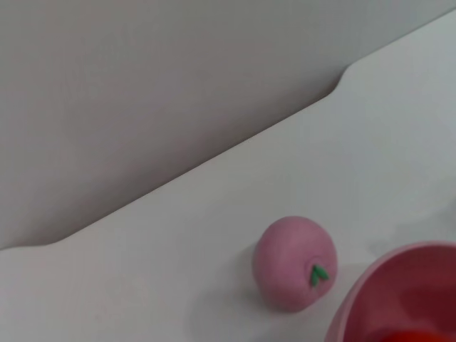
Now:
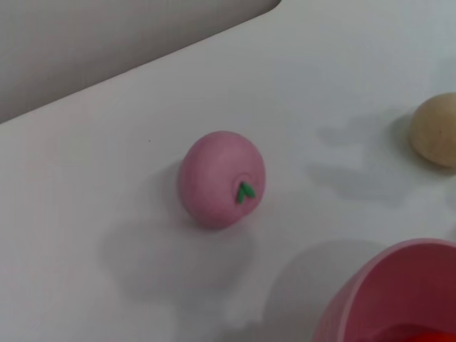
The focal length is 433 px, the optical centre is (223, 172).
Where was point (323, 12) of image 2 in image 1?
[383, 90]
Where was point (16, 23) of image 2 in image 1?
[113, 134]
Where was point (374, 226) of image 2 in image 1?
out of view
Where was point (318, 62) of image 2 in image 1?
[383, 139]
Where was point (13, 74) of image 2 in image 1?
[110, 173]
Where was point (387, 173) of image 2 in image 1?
out of view
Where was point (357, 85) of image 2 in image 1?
[424, 159]
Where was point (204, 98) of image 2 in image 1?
[274, 181]
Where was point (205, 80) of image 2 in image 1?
[274, 164]
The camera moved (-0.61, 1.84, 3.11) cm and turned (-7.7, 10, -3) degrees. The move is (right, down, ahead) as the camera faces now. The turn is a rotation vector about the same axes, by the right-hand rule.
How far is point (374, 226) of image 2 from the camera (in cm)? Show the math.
Same point in image 1: out of view, so can't triangulate
Depth by eye ≈ 32.0 cm
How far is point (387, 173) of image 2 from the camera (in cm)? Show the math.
Same point in image 1: out of view, so can't triangulate
Depth by eye ≈ 34.5 cm
